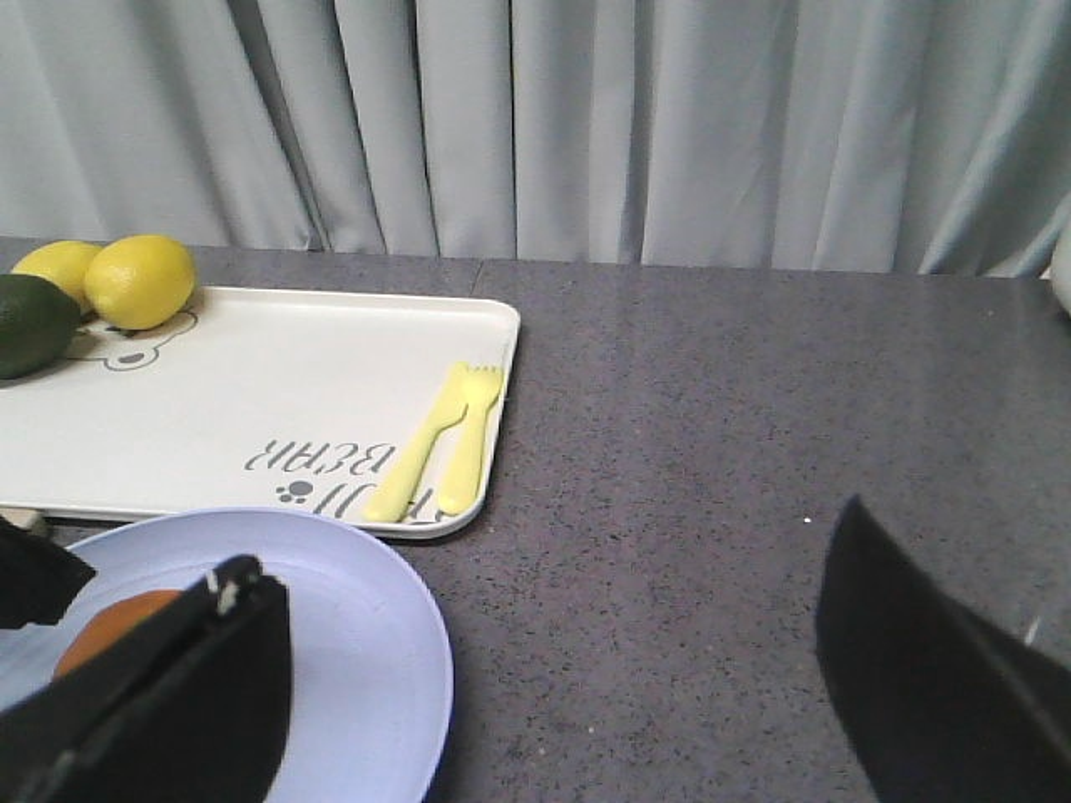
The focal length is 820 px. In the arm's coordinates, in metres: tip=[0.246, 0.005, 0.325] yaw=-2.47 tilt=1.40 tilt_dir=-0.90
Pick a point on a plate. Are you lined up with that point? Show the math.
Plate: at (374, 664)
Going straight down, the gripper lands: below the picture
Error right in the picture ≈ -0.079 m
Error up in the picture ≈ 0.165 m
Picture right, in the arm's axes = (cos(yaw), sin(yaw)) = (cos(-2.47), sin(-2.47)) = (-0.783, -0.622)
Picture up, in the arm's axes = (-sin(yaw), cos(yaw)) = (0.622, -0.783)
Move = error right * picture right + error up * picture up = -0.079 * (-0.783, -0.622) + 0.165 * (0.622, -0.783) = (0.164, -0.080) m
Goal = tip + move = (0.246, 0.005) + (0.164, -0.080) = (0.410, -0.075) m
Distance to move = sqrt(0.164^2 + (-0.080)^2) = 0.182 m
Lined up (within 0.02 m)? 0.182 >= 0.02, so no
